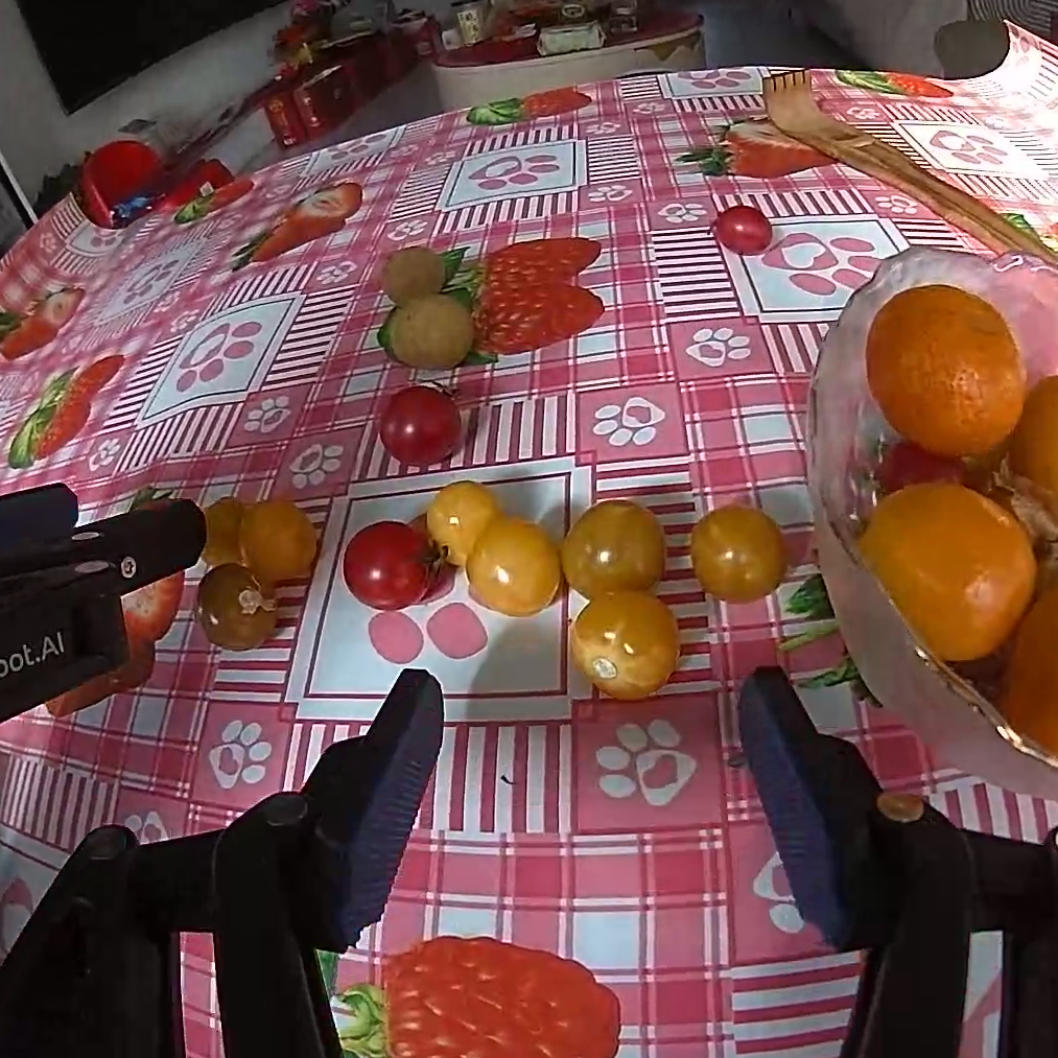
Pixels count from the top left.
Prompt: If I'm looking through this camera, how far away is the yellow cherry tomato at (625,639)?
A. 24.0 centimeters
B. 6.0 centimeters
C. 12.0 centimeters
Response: C

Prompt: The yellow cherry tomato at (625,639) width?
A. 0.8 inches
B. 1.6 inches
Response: A

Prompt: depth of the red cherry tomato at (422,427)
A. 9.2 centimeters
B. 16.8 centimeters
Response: B

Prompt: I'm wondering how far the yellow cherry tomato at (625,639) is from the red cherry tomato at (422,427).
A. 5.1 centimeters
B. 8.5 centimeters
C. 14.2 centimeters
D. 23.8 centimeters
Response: B

